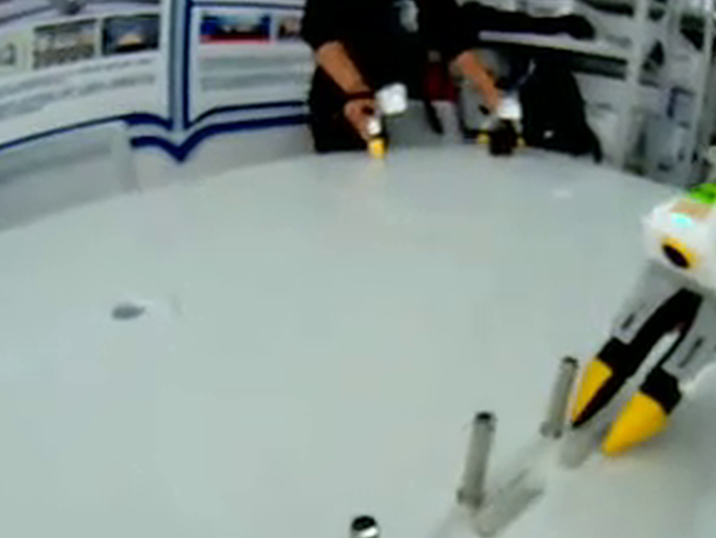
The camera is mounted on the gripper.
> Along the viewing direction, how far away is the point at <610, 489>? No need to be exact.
Approximately 27 centimetres.
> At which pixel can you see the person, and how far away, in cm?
<392, 23>, 139 centimetres
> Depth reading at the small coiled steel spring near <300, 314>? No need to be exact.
There isn't a small coiled steel spring in this view.
